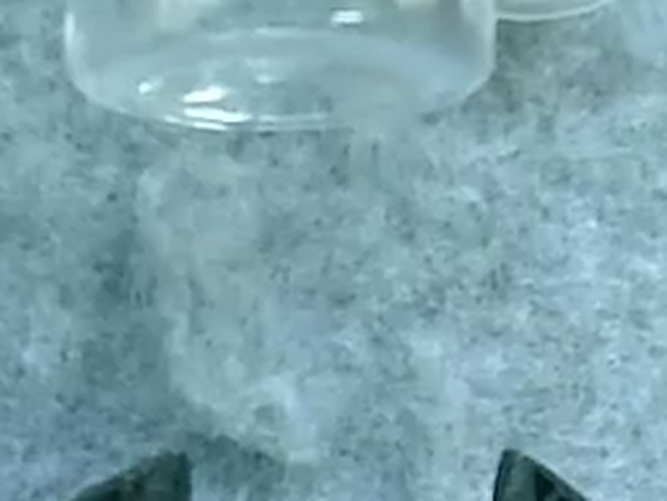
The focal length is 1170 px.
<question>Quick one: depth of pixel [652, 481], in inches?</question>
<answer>5.5 inches from the camera.</answer>
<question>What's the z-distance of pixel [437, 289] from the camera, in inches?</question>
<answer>The camera is 5.4 inches from pixel [437, 289].</answer>
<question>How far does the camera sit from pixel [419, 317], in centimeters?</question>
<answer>Pixel [419, 317] sits about 13.6 centimeters away.</answer>
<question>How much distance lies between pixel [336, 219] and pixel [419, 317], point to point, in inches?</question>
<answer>Roughly 0.6 inches in a straight line.</answer>
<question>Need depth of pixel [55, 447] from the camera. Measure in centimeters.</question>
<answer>Its depth is about 12.6 centimeters.</answer>
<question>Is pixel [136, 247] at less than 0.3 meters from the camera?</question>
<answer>Yes.</answer>
